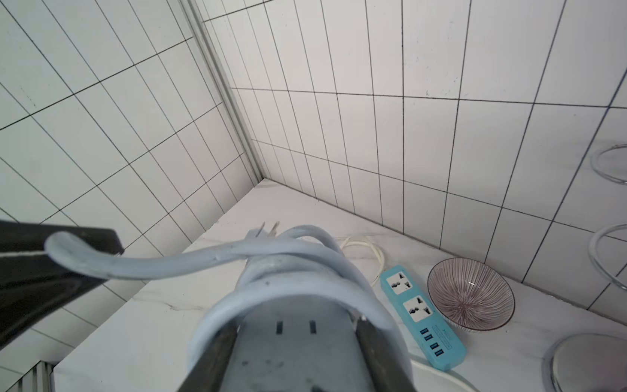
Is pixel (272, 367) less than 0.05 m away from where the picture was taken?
nope
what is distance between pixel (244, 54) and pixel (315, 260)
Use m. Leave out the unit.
0.595
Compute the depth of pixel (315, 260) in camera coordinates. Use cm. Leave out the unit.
11.7
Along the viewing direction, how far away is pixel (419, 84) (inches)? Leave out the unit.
14.8
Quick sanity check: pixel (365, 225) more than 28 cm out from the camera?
yep
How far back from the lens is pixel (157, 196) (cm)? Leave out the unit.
65.2
